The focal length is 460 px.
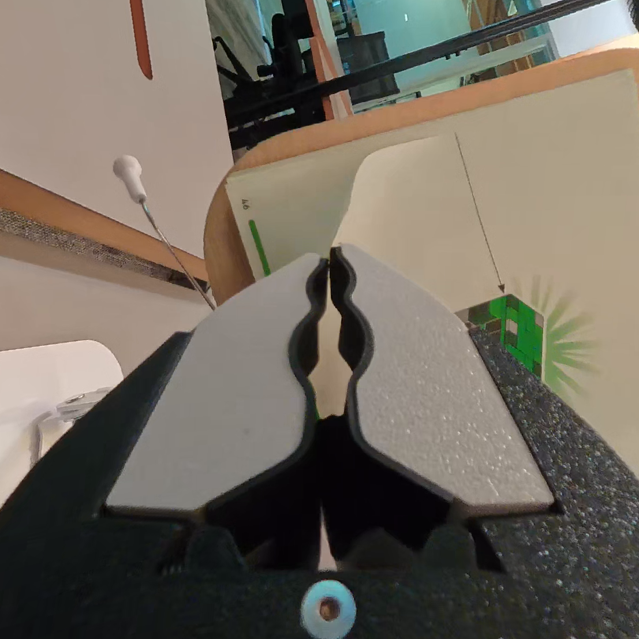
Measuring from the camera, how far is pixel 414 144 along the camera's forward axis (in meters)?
0.183

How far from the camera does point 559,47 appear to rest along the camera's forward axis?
352.0cm

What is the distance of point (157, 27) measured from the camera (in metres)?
0.430

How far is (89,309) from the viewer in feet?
1.098

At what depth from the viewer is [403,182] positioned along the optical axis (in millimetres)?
183

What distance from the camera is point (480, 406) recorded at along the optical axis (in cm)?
7.9

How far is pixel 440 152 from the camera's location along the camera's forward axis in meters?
0.184

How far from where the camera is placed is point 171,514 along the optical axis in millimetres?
66

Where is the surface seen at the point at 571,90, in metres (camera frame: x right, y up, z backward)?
(0.107, 0.097, -0.186)

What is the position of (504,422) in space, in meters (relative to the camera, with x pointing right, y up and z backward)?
(0.030, -0.017, -0.076)

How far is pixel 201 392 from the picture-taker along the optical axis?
8.3 centimetres

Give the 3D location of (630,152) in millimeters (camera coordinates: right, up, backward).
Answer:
(134, 72, -191)
